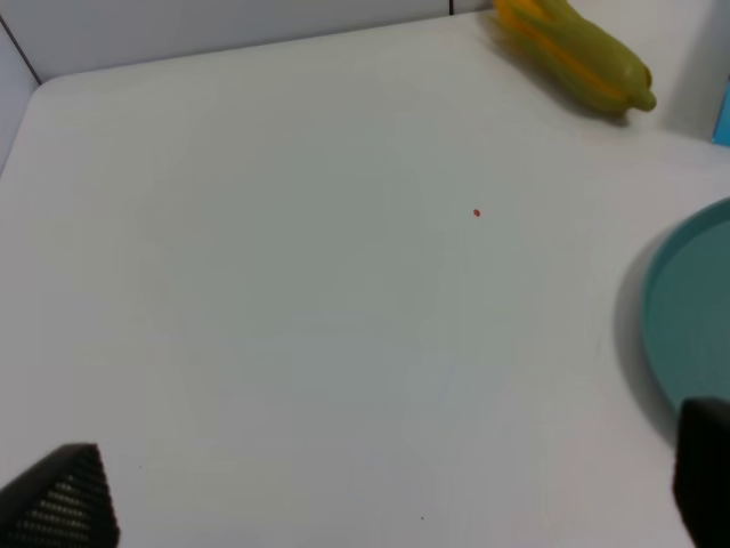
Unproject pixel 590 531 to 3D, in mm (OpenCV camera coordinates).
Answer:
(113, 130, 350)

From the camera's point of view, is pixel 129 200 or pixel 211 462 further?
pixel 129 200

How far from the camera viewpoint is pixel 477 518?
0.36 meters

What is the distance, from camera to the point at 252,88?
648 mm

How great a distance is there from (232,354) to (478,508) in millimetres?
181

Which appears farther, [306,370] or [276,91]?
[276,91]

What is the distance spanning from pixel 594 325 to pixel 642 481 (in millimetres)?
100

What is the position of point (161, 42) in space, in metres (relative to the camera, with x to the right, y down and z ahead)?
(-0.196, -0.220, 0.679)

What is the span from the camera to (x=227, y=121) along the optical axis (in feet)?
2.03

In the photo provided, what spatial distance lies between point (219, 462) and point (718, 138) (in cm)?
41.8

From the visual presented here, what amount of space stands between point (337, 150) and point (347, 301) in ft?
0.53

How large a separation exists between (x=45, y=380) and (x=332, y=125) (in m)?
0.30

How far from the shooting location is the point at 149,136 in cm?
61.6

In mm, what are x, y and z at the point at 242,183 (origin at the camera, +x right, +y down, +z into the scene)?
(-98, -70, 560)

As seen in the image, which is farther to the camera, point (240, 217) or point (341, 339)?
point (240, 217)

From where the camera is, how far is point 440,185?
0.53 meters

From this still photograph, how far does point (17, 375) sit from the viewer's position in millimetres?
457

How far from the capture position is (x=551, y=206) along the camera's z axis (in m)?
0.50

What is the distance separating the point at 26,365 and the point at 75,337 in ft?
0.11

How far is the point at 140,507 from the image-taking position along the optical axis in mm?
386

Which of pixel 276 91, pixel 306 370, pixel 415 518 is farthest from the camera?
pixel 276 91

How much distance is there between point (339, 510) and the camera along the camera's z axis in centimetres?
37.1

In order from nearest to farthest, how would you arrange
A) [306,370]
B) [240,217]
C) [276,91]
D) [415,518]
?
[415,518] < [306,370] < [240,217] < [276,91]
